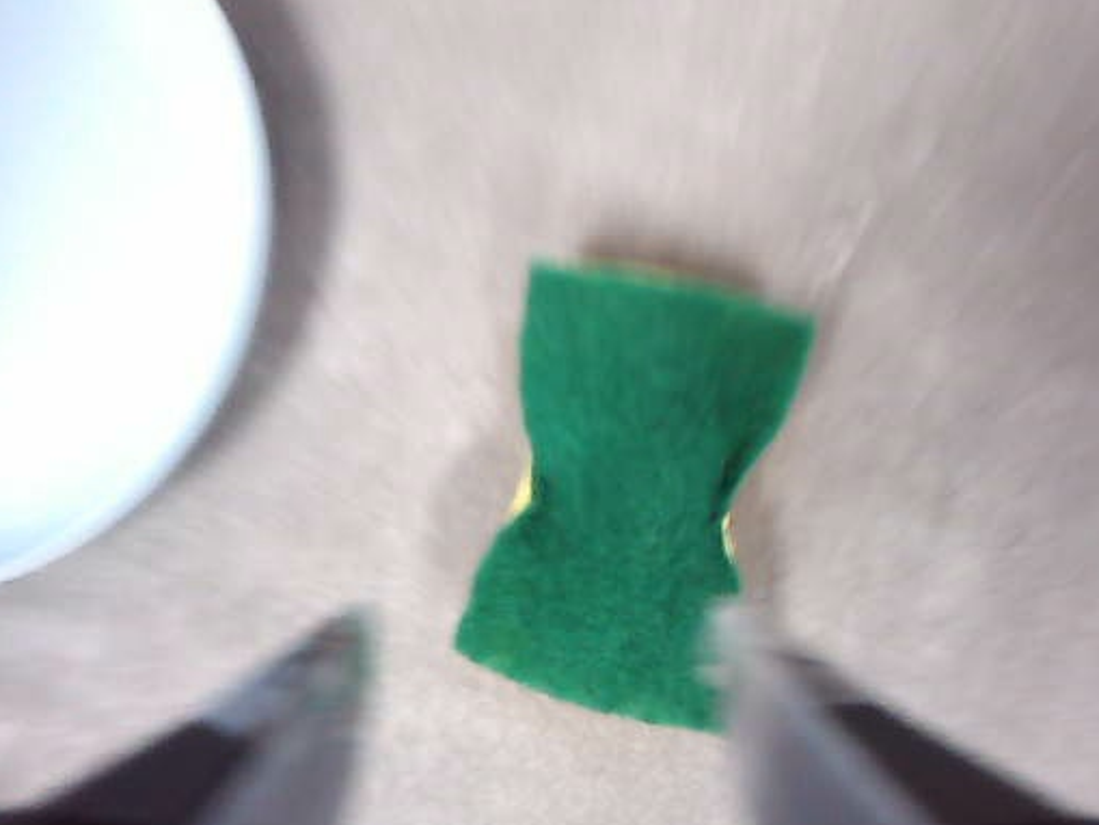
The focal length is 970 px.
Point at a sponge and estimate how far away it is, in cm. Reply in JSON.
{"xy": [657, 379], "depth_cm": 21.7}
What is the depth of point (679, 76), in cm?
25.5
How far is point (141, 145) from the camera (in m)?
0.26
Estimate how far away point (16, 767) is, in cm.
27.3
